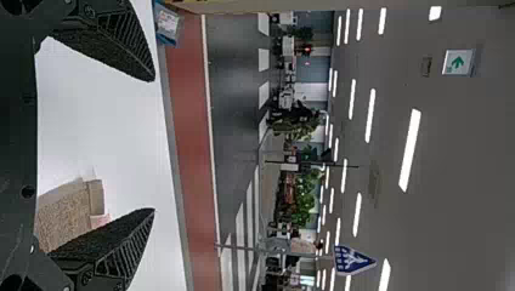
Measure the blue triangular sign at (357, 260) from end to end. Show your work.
True size ≈ 50.0 cm
Edges: (334, 260), (375, 260)
Size in pixels = 375 - 334 = 41 px
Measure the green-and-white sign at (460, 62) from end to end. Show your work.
True size ≈ 23.1 cm
Edges: (445, 62), (471, 62)
Size in pixels = 471 - 445 = 26 px
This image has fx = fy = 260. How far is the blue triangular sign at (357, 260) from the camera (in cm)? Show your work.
Distance = focal length * true size / size in pixels = 260 * 50.0 / 41 = 317.1 cm
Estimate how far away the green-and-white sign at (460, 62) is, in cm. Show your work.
Distance = focal length * true size / size in pixels = 260 * 23.1 / 26 = 231.0 cm
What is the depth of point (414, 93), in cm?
385.1
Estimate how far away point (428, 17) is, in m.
3.49
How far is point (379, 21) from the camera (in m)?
5.81
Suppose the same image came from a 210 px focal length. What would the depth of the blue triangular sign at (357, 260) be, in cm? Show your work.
Distance = focal length * true size / size in pixels = 210 * 50.0 / 41 = 256.1 cm
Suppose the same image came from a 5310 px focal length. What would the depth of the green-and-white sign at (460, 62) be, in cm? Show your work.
Distance = focal length * true size / size in pixels = 5310 * 23.1 / 26 = 4717.7 cm
